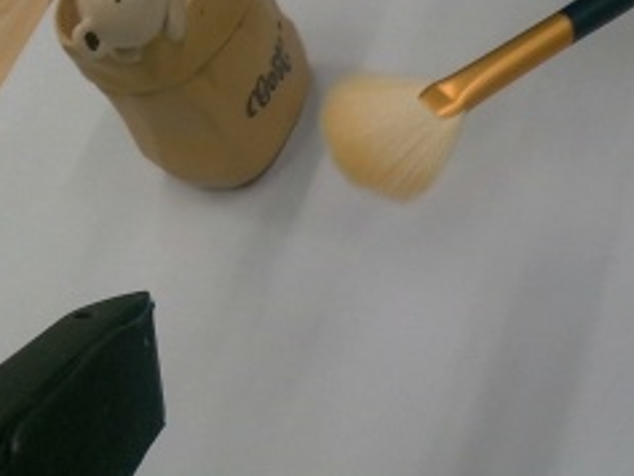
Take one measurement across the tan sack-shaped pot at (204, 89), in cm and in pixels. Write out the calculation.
Actual span ≈ 8.2 cm
Edges: (97, 88), (306, 88)
Apparent span = 306 − 97 = 209 px
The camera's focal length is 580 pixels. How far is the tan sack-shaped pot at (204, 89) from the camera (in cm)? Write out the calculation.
Distance = focal length × actual span / apparent span = 580 × 8.2 / 209 = 22.8 cm
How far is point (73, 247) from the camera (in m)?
0.276
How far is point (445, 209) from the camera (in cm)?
22.2
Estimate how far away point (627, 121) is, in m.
0.212
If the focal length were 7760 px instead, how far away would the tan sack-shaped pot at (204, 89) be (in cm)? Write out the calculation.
Distance = focal length × actual span / apparent span = 7760 × 8.2 / 209 = 304.5 cm
